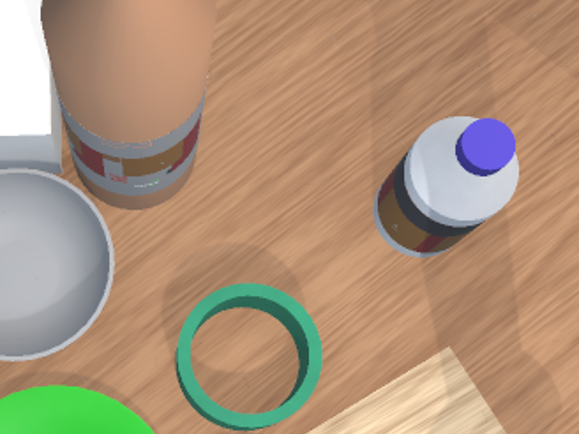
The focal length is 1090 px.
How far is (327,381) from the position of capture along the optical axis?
2.456 feet

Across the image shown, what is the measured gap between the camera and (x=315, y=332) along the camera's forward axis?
707 mm

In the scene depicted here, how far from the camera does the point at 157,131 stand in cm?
60.2

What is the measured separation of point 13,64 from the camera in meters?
0.68

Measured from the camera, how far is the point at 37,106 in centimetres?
67.4

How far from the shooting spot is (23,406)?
0.70 m

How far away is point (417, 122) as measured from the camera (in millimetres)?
801

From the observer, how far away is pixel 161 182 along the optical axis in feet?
2.32

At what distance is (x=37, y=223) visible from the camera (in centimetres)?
74.2
